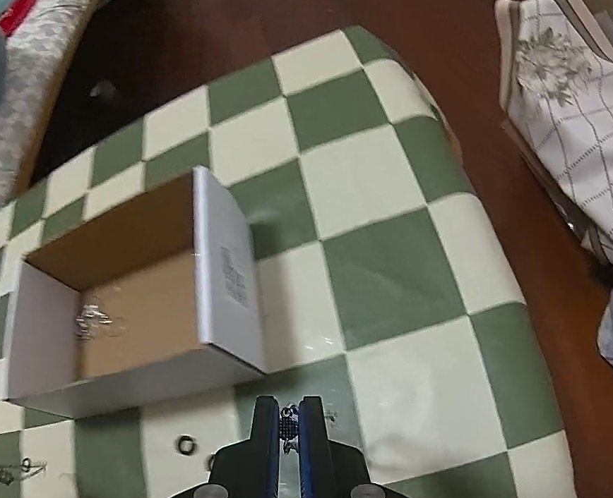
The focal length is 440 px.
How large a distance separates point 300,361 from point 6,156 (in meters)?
0.70

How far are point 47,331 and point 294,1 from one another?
1427 mm

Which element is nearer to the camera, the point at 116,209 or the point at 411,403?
the point at 411,403

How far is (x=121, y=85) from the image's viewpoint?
1479mm

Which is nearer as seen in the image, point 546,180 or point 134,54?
point 546,180

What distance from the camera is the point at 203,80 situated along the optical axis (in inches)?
50.43

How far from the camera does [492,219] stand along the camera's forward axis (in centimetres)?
76.0

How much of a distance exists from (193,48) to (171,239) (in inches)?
52.80

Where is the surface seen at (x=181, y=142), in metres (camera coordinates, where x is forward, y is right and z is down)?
(0.408, -0.121, -0.107)

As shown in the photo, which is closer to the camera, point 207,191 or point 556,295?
point 207,191

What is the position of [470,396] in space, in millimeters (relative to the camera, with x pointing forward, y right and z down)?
(221, 93, 80)

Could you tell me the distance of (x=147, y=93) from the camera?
1.37m

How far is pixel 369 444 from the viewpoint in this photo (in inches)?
8.92

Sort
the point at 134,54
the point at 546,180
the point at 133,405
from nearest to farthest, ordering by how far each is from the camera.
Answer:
the point at 133,405
the point at 546,180
the point at 134,54

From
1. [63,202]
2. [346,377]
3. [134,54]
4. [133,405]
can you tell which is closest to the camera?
[346,377]

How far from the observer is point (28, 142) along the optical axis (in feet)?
2.33

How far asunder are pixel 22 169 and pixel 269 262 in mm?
652

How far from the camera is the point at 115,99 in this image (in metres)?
1.44

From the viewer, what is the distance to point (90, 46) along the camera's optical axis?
72.31 inches

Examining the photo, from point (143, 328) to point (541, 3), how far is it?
2.277ft

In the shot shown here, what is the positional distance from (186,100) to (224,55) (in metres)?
1.00

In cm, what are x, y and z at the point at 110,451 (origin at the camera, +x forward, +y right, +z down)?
(27.6, -14.7, 14.9)

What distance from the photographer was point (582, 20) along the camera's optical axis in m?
0.53
